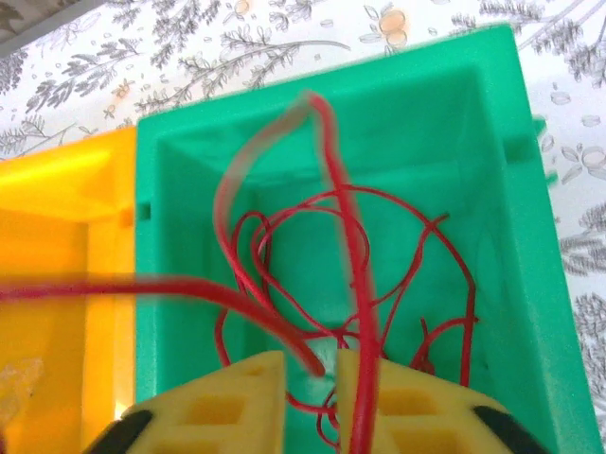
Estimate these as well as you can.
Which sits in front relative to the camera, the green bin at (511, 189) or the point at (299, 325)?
the green bin at (511, 189)
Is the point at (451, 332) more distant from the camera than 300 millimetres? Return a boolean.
false
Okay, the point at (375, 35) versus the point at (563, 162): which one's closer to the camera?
the point at (563, 162)
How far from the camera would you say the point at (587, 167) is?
150 millimetres
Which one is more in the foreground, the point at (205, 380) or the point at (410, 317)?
the point at (205, 380)
